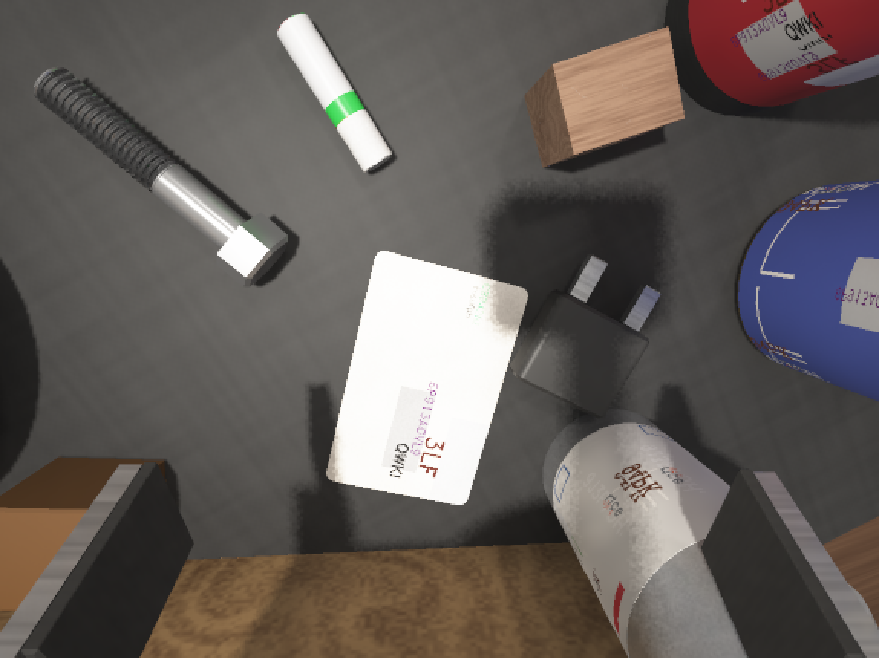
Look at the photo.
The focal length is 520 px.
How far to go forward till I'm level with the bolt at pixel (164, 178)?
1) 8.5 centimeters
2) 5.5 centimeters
1
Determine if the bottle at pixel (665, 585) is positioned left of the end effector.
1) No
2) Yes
1
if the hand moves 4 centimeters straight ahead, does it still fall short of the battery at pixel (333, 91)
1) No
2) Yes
2
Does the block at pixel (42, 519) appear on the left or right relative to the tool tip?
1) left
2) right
1
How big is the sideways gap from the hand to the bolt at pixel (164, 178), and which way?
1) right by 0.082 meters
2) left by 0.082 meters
2
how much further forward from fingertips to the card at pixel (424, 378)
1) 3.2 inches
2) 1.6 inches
1
